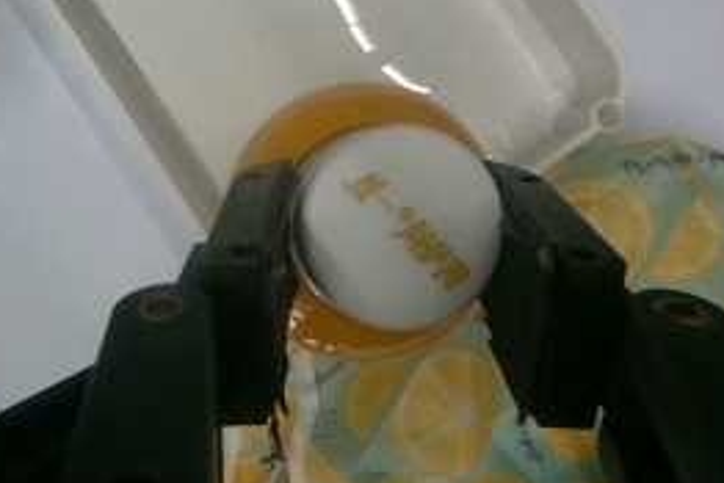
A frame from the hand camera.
narrower than 70 mm, the white cap? Answer yes or no.
Answer: yes
Can you tell me whether the white cap or the fruit-printed cloth bag is closer to the camera?
Answer: white cap
